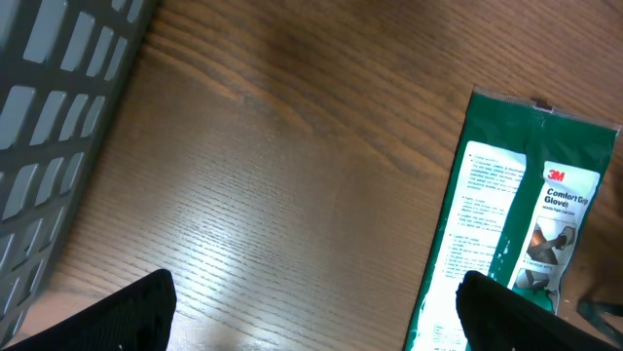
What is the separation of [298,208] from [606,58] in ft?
0.982

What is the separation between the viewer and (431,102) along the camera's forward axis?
0.261m

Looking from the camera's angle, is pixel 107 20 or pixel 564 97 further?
pixel 564 97

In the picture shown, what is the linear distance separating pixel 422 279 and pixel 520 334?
233 millimetres

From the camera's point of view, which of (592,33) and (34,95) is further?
(592,33)

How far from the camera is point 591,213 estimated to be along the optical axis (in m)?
0.294

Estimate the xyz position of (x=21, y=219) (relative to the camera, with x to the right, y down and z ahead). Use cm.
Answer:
(-14.3, 2.1, 15.3)

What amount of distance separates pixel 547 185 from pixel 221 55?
295 millimetres

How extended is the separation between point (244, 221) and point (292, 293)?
75mm

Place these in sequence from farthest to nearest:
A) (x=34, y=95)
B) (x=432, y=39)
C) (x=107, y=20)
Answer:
(x=432, y=39) > (x=107, y=20) > (x=34, y=95)

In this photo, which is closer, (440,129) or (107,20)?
(107,20)

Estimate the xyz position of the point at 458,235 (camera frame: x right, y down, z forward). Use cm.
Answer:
(12.6, 5.1, 27.4)

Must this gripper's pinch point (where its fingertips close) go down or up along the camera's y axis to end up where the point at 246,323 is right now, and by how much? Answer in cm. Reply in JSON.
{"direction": "down", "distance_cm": 9.1}

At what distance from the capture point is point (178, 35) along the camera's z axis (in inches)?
9.11

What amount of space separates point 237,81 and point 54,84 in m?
0.123

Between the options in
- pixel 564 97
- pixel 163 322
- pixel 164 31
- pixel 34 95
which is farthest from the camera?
pixel 564 97

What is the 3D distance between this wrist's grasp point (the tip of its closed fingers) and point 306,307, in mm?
194

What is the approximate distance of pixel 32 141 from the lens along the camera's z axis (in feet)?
0.445

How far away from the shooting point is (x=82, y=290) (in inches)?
9.74

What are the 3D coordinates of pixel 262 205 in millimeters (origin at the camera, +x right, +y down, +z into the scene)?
(-42, 23, 256)

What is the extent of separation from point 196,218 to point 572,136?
333mm

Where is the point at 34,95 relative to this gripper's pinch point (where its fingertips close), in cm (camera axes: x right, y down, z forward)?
(-11.1, -6.6, 3.0)

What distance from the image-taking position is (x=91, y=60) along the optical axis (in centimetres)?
15.5

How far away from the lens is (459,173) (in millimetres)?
270

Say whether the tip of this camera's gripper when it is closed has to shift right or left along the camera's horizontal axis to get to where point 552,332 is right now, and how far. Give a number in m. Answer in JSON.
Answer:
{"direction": "right", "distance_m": 0.044}

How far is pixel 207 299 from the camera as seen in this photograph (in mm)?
261

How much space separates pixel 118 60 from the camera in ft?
0.606
